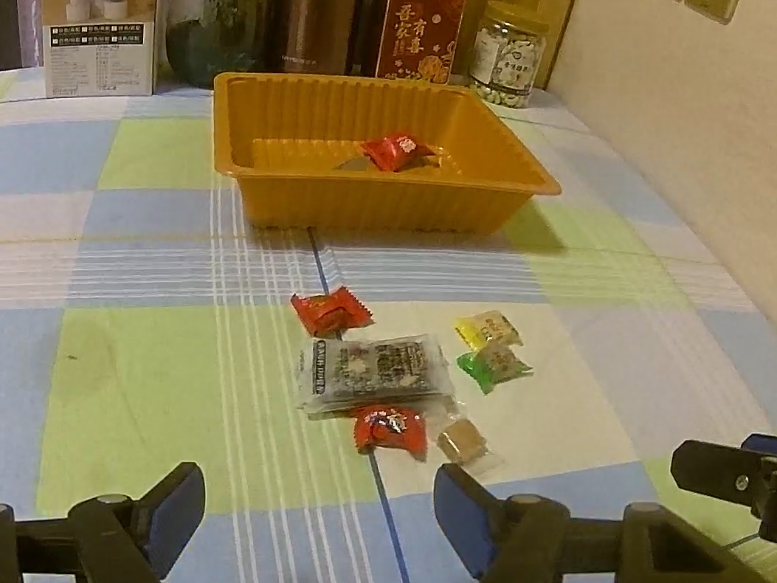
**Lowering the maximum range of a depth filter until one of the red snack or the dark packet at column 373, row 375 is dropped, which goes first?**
the red snack

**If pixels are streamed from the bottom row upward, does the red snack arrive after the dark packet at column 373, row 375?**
yes

